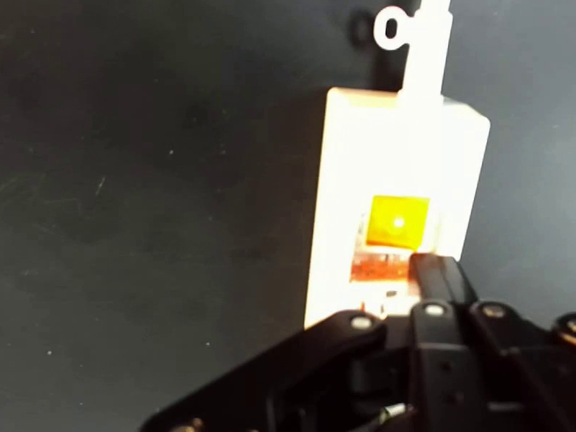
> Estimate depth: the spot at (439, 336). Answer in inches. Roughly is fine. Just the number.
4
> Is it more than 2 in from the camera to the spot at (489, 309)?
Yes.
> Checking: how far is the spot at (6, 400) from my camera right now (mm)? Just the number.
243
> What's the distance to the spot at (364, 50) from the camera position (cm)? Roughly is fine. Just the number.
19
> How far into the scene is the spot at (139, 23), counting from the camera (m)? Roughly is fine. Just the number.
0.19
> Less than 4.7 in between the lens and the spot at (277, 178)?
No.
